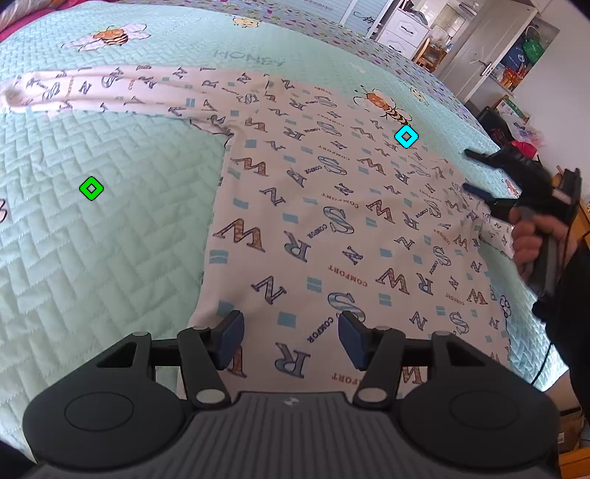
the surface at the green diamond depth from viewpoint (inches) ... 6.7
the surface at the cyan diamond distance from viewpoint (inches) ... 17.2
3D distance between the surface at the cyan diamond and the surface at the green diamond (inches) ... 18.9
